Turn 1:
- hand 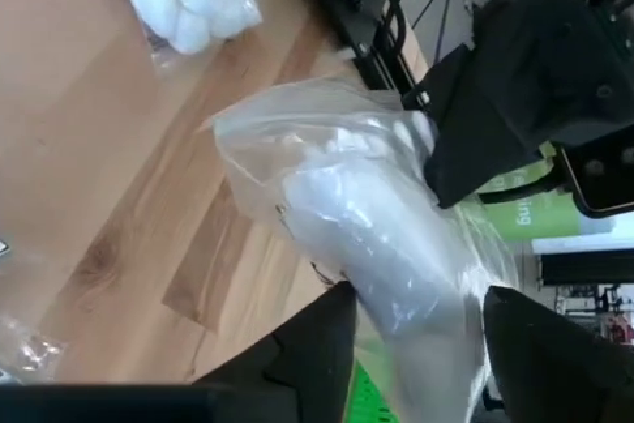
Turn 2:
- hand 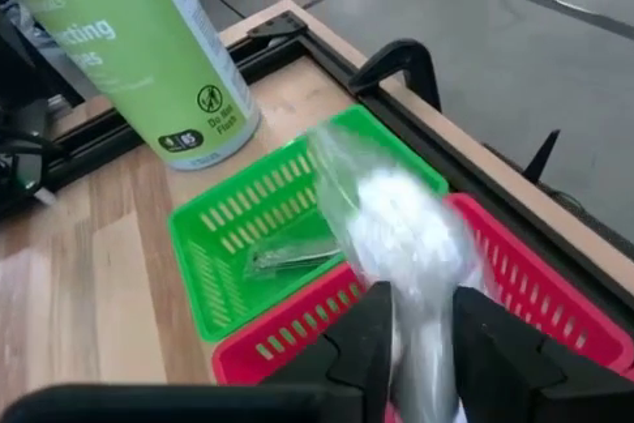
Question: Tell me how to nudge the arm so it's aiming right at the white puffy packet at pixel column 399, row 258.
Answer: left by 0.5 cm, up by 0.9 cm

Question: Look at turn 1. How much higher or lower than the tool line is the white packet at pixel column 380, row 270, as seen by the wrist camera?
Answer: up by 0.7 cm

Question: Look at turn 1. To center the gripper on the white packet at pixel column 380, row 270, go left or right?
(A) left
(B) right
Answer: A

